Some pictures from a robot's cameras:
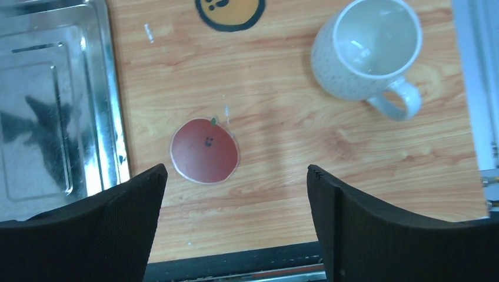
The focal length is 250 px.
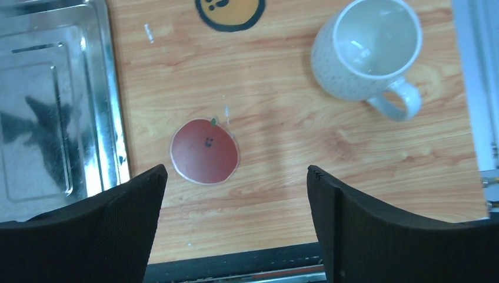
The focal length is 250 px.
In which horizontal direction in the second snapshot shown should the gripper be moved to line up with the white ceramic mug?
Right

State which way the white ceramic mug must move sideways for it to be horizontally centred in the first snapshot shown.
Left

